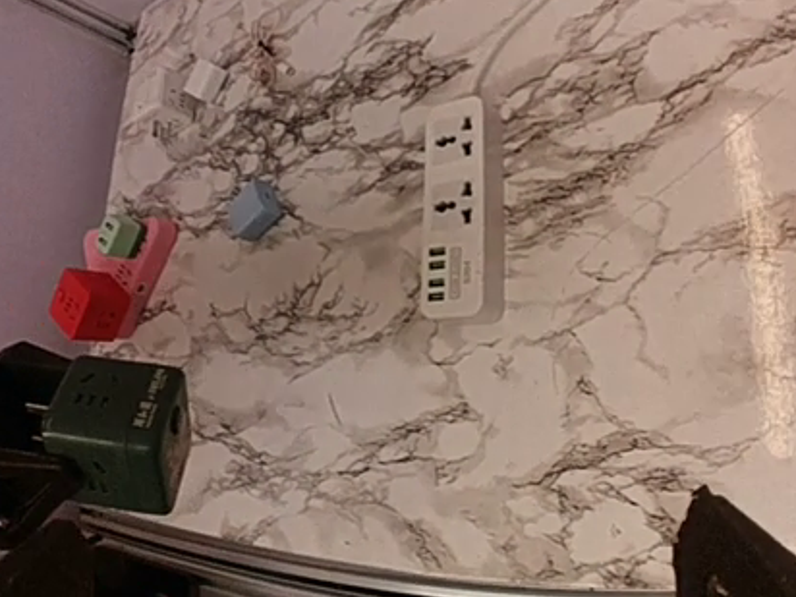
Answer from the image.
Suppose I flip the picture like a mirror. Where does the dark green plug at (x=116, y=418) land relative to the white power strip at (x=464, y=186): left or right?
A) right
B) left
Answer: A
Would the dark green plug mostly fit inside a crop of the image's right half?
A) yes
B) no
Answer: B
Towing the white power strip and the dark green plug away from the lens together, is the dark green plug the trailing one?
A) yes
B) no
Answer: A
If the photo is trimmed a little at a time from the bottom, which of the dark green plug or the white power strip gets cut off first?
A) the white power strip
B) the dark green plug
Answer: B
Is it correct to say that the white power strip sits farther from the camera than the dark green plug?
A) yes
B) no
Answer: A
